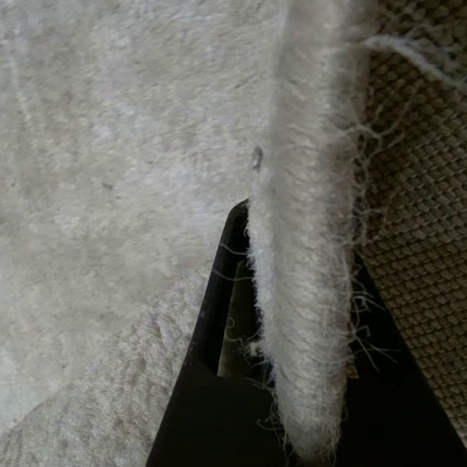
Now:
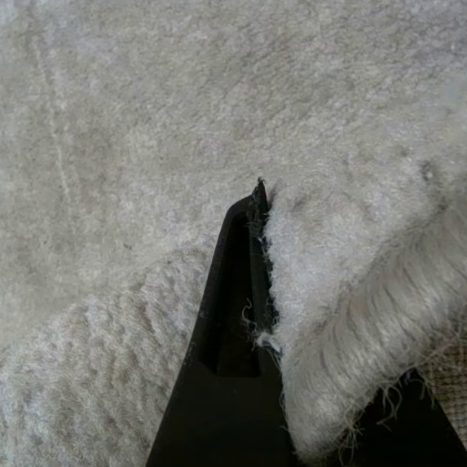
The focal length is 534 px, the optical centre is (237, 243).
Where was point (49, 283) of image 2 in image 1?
[24, 234]
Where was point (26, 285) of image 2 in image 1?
[0, 237]
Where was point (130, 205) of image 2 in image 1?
[106, 131]
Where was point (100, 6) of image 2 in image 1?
out of view
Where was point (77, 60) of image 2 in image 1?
out of view
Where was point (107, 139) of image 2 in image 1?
[67, 42]
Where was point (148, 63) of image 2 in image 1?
out of view
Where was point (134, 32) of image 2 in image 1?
out of view
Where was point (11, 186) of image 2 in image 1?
out of view
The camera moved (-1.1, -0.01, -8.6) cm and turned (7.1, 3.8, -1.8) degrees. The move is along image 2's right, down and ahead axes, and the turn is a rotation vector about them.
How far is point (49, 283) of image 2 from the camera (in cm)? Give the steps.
In image 1: (24, 234)
Lens distortion: small
Corrected for the turn = (24, 234) rotated by (-7.1, -3.8, 1.8) degrees = (-20, 294)
Disparity in x = -20 − 49 = -69 px
Pixels from centre = -20 − 237 = -257 px
Depth = (focal length × move right − pixels from centre × move ahead) ÷ disparity = (534 × (-1.1) − (-257) × (-8.6)) ÷ (-69) = (-587.4 − 2210.2) ÷ (-69) = -2797.6 ÷ (-69) = 40.5 cm
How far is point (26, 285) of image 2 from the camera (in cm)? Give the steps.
In image 1: (0, 237)
Lens distortion: small
Corrected for the turn = (0, 237) rotated by (-7.1, -3.8, 1.8) degrees = (-46, 296)
Disparity in x = -46 − 26 = -72 px
Pixels from centre = -46 − 237 = -283 px
Depth = (focal length × move right − pixels from centre × move ahead) ÷ disparity = (534 × (-1.1) − (-283) × (-8.6)) ÷ (-72) = (-587.4 − 2433.8) ÷ (-72) = -3021.2 ÷ (-72) = 42.0 cm
